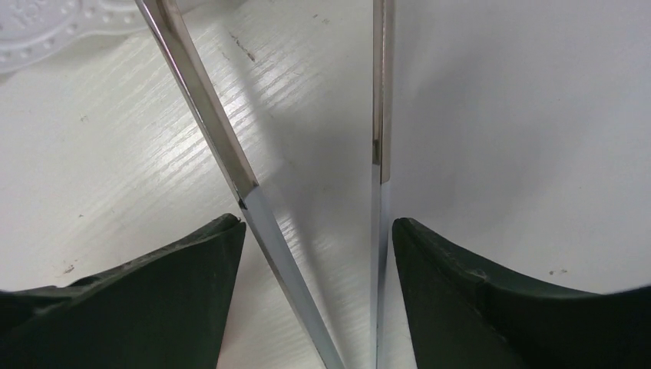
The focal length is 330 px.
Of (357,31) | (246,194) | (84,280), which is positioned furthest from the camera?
(246,194)

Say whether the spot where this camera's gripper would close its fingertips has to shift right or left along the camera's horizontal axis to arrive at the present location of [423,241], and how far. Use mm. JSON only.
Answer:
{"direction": "right", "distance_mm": 36}

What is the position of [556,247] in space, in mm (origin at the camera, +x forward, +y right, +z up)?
(158, 113, -31)

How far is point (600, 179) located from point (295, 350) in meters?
0.174

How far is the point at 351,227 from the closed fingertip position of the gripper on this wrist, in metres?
0.020

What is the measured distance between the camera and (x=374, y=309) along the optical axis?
17.4cm

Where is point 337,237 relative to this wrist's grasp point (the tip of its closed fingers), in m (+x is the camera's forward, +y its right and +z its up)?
(0.013, 0.010, -0.009)

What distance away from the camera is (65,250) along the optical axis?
0.568ft

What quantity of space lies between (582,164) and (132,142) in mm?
204

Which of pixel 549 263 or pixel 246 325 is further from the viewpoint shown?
pixel 246 325

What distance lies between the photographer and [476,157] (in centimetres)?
14.7

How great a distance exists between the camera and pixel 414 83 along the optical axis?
13.9 centimetres

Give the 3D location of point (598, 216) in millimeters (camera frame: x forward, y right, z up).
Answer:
(152, 128, -15)

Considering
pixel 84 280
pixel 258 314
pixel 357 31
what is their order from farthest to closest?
pixel 258 314 → pixel 357 31 → pixel 84 280

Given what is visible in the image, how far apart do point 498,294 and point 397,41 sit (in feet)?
0.345

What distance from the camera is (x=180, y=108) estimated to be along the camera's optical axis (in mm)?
147

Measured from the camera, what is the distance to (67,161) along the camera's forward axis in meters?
0.158

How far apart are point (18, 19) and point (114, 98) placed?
4.2 cm

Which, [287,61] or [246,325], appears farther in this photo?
[246,325]

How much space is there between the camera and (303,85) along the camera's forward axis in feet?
0.464

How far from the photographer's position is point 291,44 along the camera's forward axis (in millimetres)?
137

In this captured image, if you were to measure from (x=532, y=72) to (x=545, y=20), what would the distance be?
0.020 m

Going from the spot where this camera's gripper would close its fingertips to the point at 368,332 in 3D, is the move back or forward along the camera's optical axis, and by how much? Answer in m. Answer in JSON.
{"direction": "forward", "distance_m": 0.030}

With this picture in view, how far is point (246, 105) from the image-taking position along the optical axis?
5.71 inches

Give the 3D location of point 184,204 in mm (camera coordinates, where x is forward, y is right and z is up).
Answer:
(162, -68, -11)

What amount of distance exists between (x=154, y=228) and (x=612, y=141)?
216 millimetres
